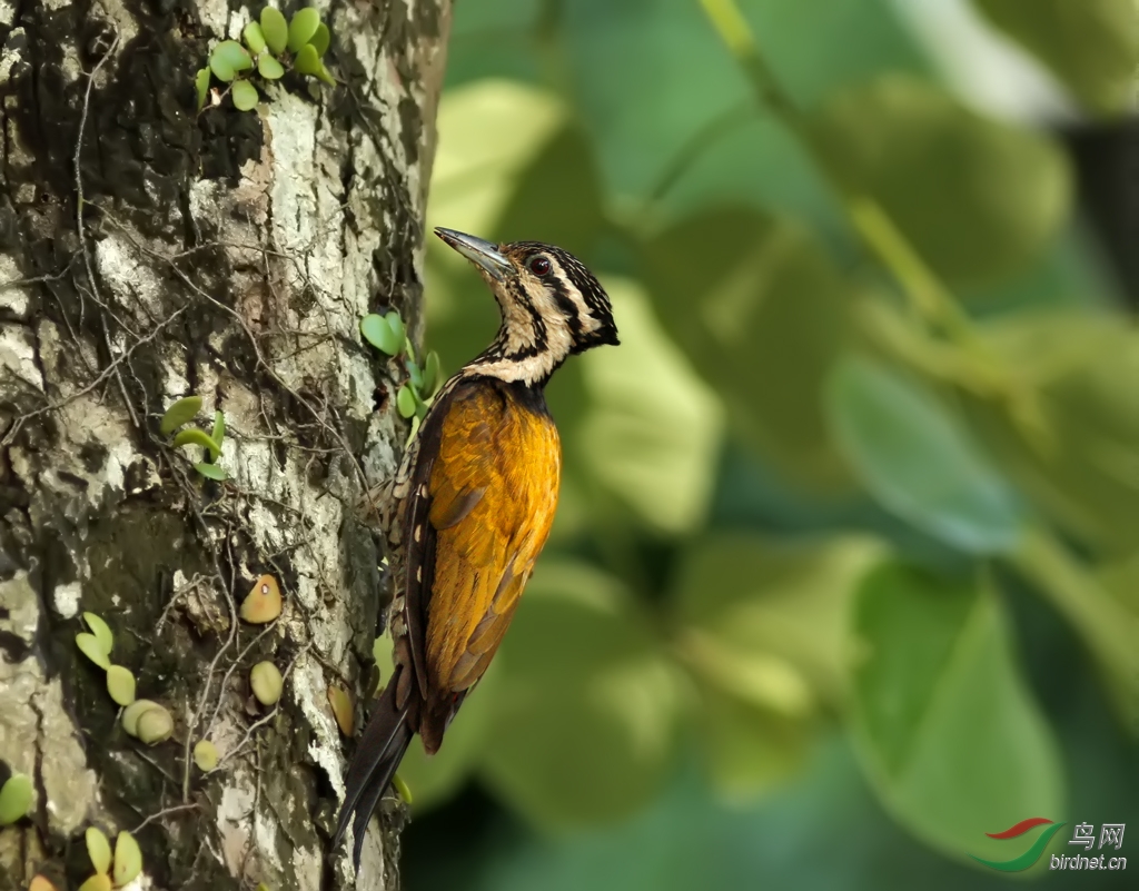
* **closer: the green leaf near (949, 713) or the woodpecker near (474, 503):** The woodpecker
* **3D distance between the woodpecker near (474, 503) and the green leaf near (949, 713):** 29.8 centimeters
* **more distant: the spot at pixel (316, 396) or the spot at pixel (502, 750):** The spot at pixel (502, 750)
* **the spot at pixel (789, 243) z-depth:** 94.2 centimeters
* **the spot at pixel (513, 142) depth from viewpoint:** 97.1 centimeters
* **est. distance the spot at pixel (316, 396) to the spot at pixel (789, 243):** 34.1 centimeters
